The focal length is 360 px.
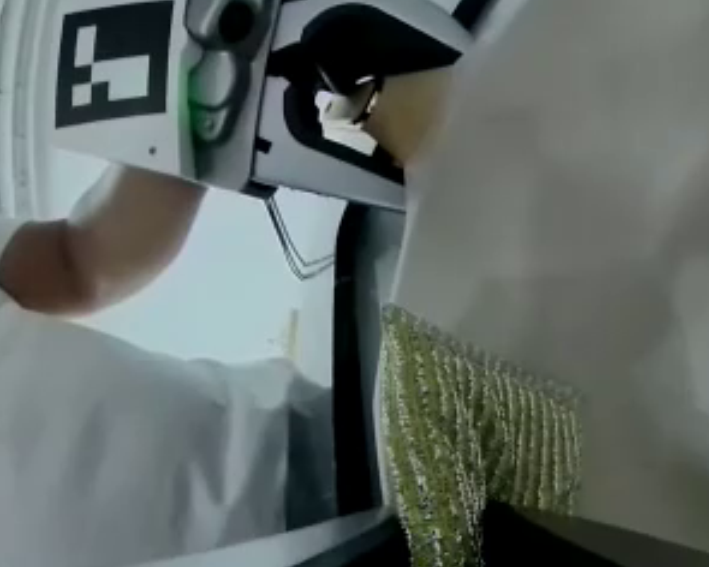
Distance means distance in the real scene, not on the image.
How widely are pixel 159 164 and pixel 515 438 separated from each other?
17.1 cm

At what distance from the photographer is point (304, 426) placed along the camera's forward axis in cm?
22.6

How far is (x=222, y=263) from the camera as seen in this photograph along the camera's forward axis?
2440 millimetres

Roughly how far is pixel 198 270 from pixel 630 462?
2647 millimetres

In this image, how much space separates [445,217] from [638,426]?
118 mm

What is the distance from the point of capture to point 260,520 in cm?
19.4

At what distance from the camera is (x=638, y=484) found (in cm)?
9.7

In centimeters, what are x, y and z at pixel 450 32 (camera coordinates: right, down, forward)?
(3.8, -12.0, 15.2)

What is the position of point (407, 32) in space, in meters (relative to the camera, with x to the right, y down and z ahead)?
(0.019, -0.121, 0.159)

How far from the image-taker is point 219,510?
7.55 inches

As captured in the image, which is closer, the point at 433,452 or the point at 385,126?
the point at 433,452

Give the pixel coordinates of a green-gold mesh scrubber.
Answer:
(472, 416)

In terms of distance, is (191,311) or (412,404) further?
(191,311)

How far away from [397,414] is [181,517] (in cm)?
16.5

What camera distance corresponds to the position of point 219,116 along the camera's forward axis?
0.165 meters

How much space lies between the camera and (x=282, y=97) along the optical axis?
172mm

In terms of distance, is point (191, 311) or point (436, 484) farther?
point (191, 311)

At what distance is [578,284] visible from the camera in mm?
136
